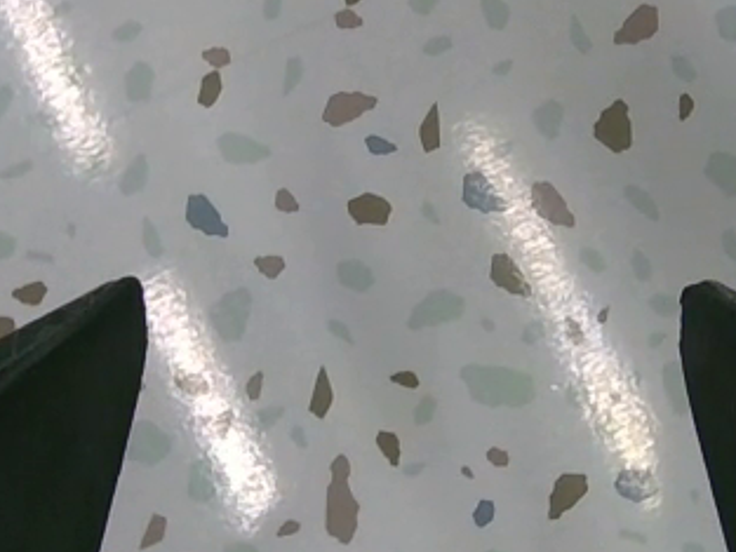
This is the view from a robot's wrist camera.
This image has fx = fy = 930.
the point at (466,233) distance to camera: 14 inches
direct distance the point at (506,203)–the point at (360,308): 3 inches
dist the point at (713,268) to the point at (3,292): 10 inches
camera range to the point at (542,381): 14 inches
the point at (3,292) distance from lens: 14 inches
